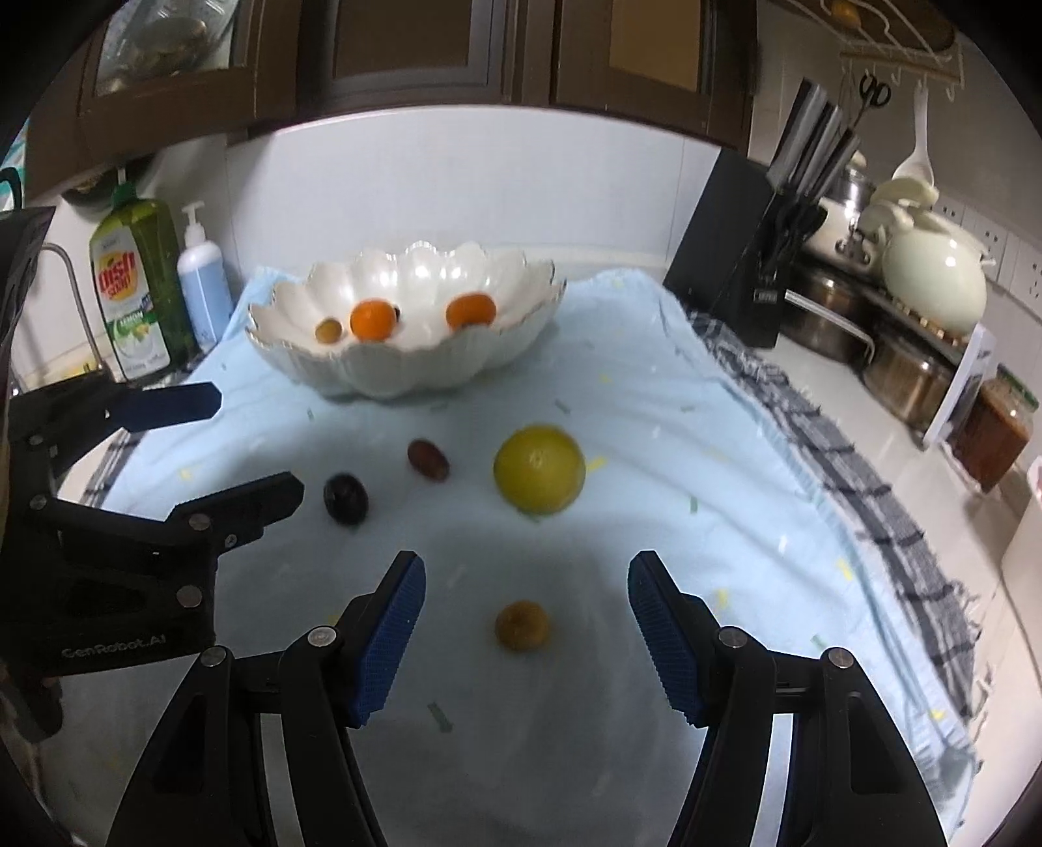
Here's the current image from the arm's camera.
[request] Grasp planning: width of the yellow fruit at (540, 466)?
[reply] That'd be about 5 cm.
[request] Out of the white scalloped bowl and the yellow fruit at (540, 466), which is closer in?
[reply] The yellow fruit, it seems.
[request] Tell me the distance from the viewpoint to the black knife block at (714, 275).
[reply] Maybe 41 cm.
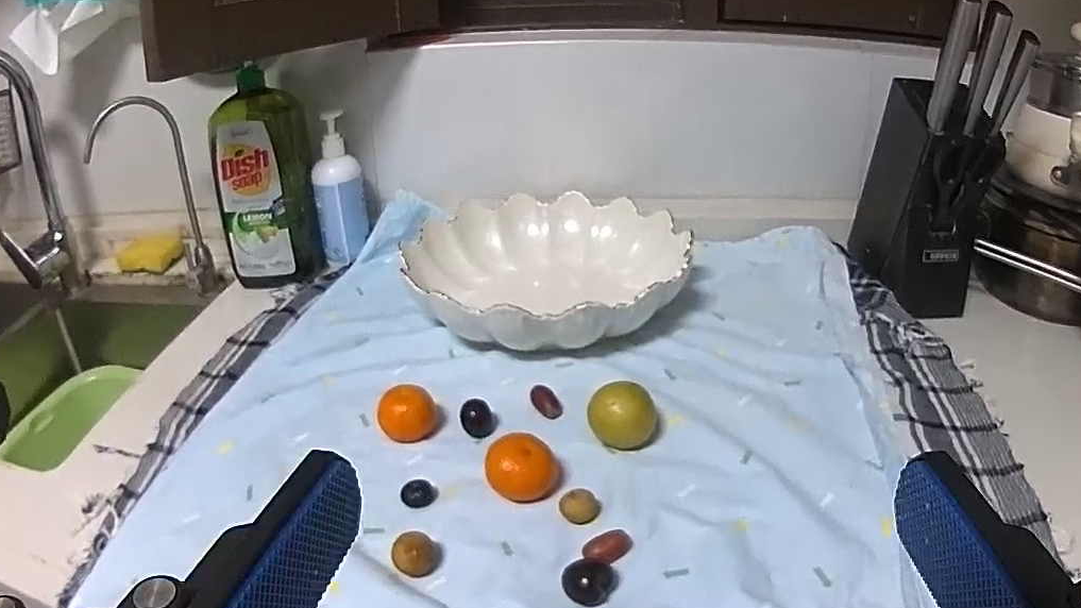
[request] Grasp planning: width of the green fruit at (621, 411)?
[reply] That'd be about 5 cm.
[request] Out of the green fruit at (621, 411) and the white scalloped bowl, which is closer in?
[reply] The green fruit, it seems.
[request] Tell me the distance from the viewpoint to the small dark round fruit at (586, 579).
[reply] Maybe 33 cm.
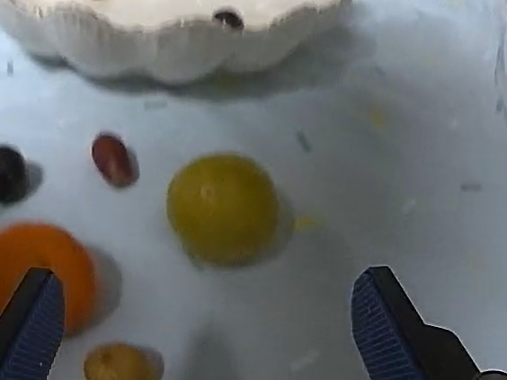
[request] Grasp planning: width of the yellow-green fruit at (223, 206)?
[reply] That'd be about 5 cm.
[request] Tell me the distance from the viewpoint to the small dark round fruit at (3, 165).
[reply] Maybe 25 cm.
